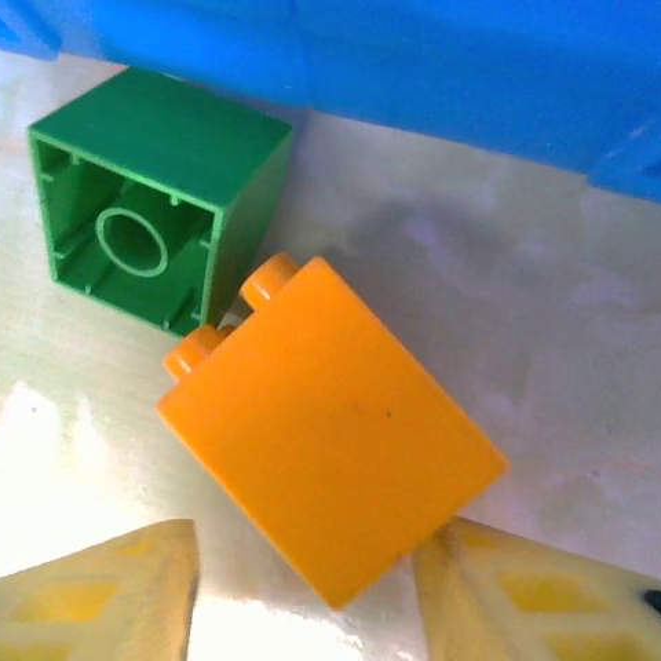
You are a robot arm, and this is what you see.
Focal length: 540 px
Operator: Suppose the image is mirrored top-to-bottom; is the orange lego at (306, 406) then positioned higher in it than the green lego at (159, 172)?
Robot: Yes
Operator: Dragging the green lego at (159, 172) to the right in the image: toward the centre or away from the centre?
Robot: Toward the centre
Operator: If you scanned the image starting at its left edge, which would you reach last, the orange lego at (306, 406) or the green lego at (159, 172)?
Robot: The orange lego
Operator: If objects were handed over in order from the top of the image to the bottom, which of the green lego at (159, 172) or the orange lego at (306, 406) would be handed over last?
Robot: The orange lego
